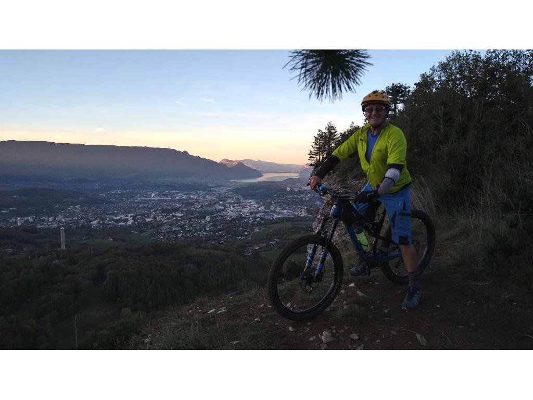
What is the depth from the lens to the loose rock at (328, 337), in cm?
264.1
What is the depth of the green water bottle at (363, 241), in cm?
331.4
